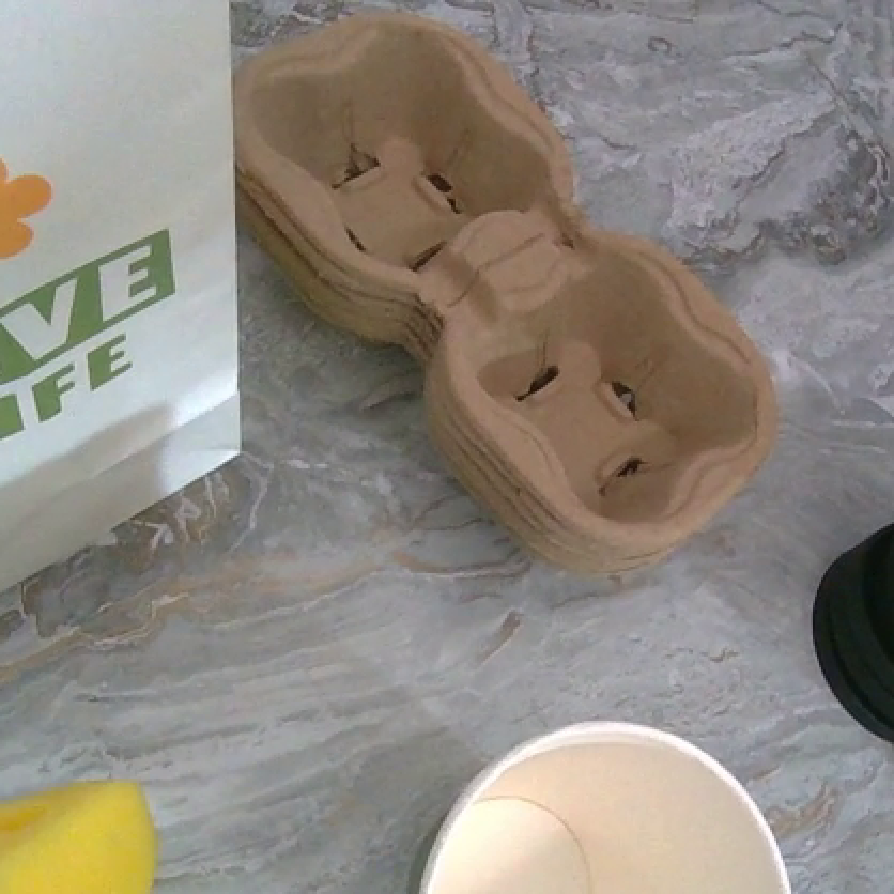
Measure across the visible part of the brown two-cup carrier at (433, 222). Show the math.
Physical size ≈ 21.2 cm
Edge pixels: (273, 48), (707, 520)
Apparent size = √((707 − 273)² + (520 − 48)²) = 641 px
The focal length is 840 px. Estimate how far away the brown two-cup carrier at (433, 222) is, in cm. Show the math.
Distance from the camera = focal length × physical size ÷ apparent size = 840 × 21.2 ÷ 641 = 27.8 cm
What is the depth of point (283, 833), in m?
0.267
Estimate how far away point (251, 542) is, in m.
0.295
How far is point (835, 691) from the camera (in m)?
0.344
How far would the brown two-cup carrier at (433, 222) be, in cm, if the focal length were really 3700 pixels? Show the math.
Distance from the camera = focal length × physical size ÷ apparent size = 3700 × 21.2 ÷ 641 = 122.4 cm
